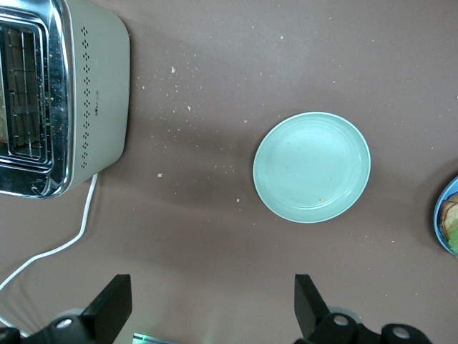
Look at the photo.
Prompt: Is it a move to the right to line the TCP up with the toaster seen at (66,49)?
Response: no

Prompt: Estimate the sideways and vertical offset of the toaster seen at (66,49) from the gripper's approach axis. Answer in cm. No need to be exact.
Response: left: 16 cm; up: 18 cm

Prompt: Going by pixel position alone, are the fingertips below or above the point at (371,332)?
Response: above

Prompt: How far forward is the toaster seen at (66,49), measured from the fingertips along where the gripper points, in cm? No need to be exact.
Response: 13 cm

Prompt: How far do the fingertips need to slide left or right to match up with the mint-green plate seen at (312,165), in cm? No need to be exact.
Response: right: 15 cm

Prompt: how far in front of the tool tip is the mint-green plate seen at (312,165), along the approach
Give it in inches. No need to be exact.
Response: 13 in

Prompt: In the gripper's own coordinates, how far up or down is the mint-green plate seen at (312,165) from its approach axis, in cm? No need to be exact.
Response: up: 5 cm

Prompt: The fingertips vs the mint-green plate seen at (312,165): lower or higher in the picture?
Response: lower

